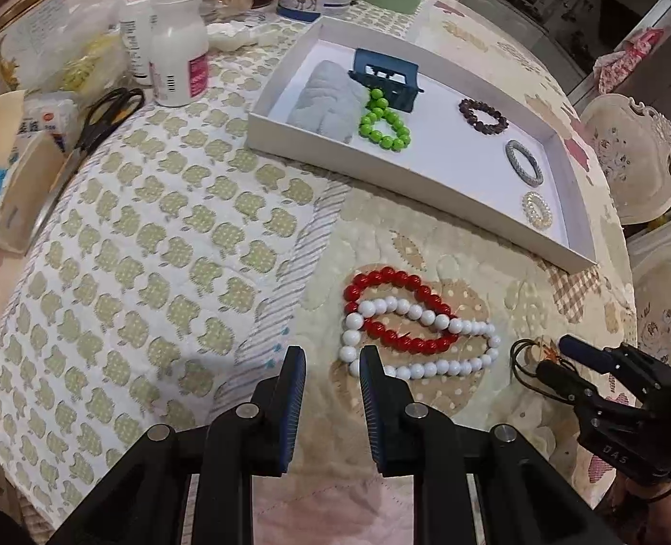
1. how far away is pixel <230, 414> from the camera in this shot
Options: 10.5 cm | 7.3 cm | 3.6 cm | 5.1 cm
7.3 cm
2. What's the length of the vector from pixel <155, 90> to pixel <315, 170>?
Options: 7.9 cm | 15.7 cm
15.7 cm
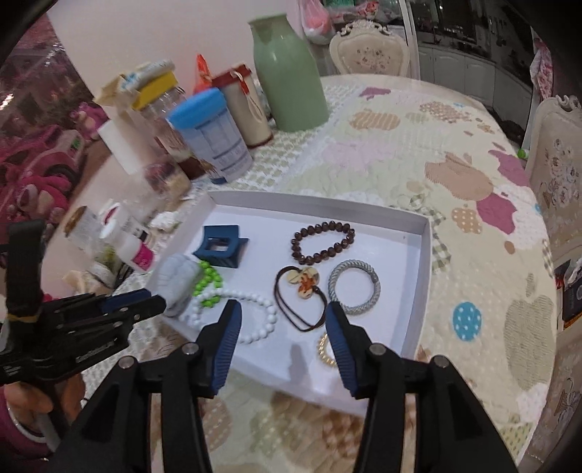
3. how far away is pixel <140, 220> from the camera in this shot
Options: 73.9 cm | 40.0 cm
40.0 cm
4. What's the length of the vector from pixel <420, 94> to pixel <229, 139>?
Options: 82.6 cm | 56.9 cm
56.9 cm
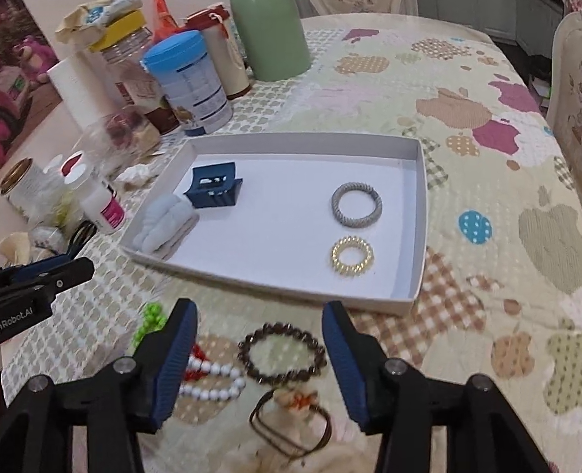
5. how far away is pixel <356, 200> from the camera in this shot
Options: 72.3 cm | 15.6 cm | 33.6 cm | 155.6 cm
33.6 cm
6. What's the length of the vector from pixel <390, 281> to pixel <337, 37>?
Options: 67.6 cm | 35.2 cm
67.6 cm
